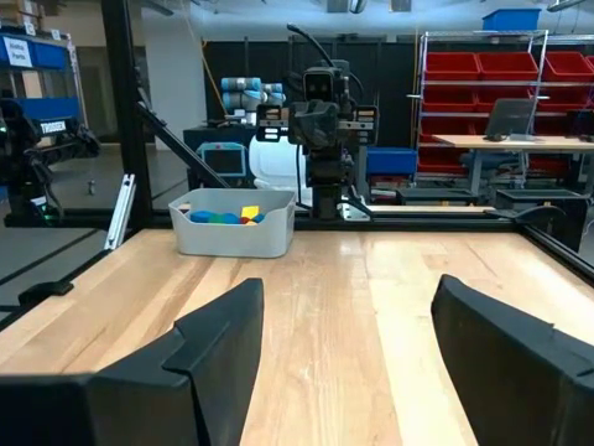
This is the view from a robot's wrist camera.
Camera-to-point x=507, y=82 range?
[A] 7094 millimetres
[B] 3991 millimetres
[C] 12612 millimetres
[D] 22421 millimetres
B
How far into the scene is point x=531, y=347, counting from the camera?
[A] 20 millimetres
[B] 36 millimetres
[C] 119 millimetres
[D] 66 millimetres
D
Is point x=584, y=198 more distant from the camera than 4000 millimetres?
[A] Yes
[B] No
B
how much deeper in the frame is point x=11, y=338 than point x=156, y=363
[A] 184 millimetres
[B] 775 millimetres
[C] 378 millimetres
C
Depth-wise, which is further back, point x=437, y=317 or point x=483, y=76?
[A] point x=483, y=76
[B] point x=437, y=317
A
